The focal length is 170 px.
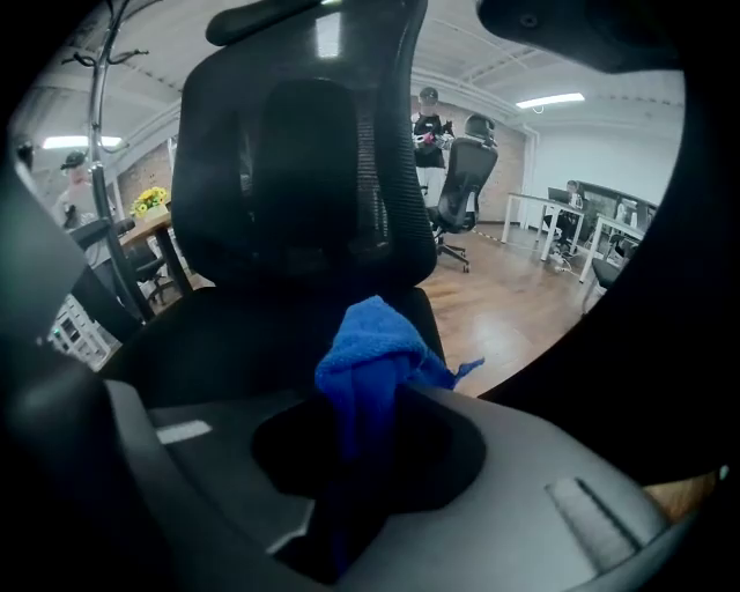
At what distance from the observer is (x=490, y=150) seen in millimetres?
890

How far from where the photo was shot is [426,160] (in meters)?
1.41

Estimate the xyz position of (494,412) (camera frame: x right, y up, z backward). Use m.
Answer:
(0.046, -0.044, -0.050)

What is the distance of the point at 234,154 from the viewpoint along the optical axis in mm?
159

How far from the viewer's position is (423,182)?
153.1cm

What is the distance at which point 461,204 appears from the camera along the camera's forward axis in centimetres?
115.9

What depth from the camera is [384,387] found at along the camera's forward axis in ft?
0.27

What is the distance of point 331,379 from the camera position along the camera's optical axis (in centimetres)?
7.7

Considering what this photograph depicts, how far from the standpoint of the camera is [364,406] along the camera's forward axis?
0.08 metres

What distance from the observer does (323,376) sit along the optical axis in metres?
0.08
